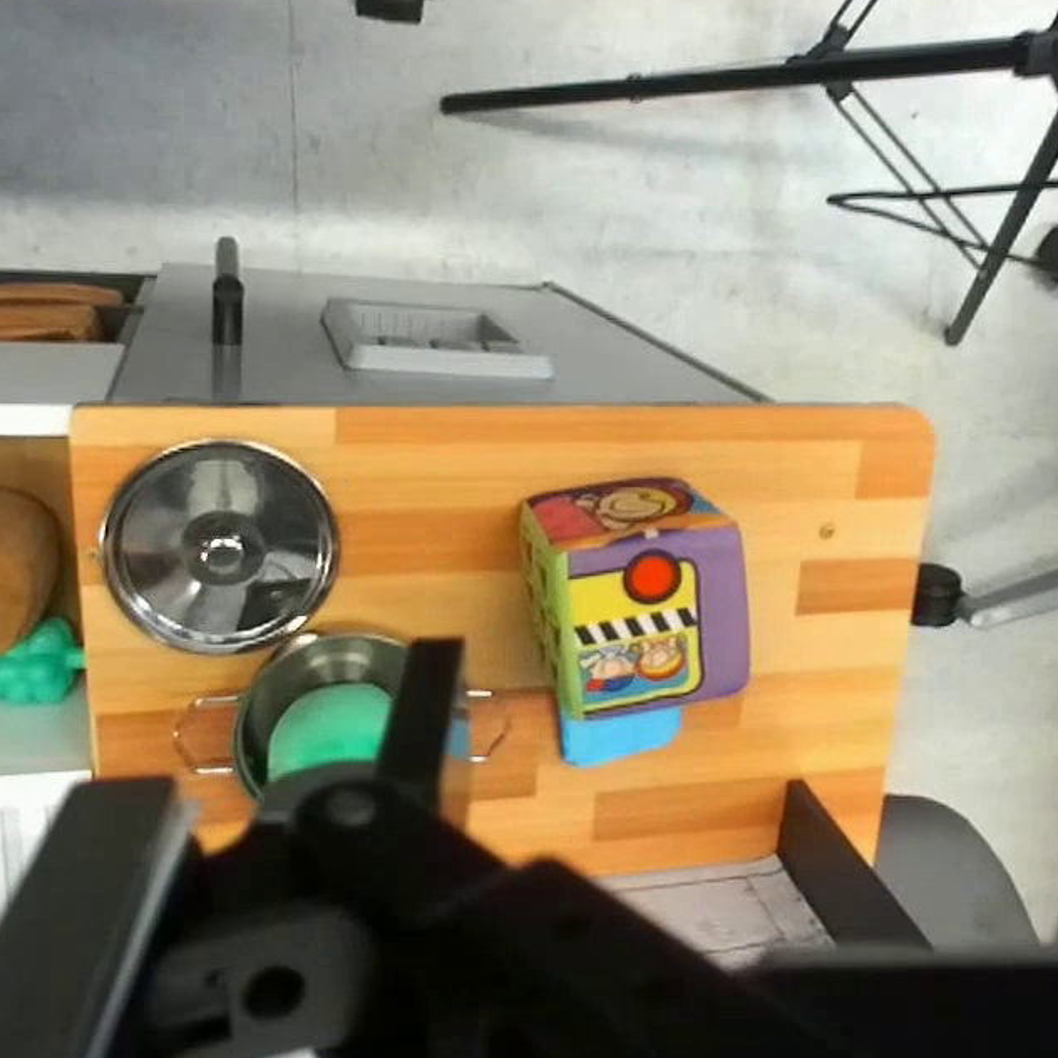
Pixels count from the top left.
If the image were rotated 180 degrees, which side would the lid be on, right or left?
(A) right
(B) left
(A)
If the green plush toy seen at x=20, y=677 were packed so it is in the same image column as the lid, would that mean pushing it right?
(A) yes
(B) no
(A)
